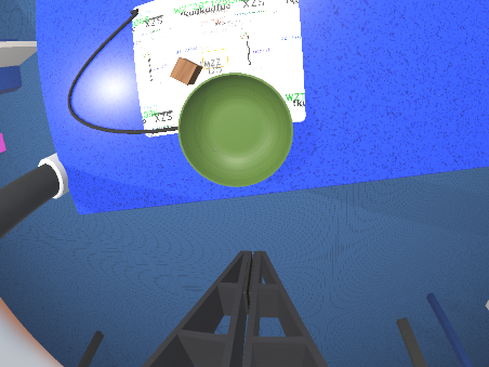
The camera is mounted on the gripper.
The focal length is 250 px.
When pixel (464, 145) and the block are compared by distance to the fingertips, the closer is the block.
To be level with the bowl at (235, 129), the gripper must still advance 0.27 metres.
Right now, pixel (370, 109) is 0.32 metres from the gripper tips.
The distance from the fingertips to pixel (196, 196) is 0.32 metres.
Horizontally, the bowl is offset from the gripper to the left.
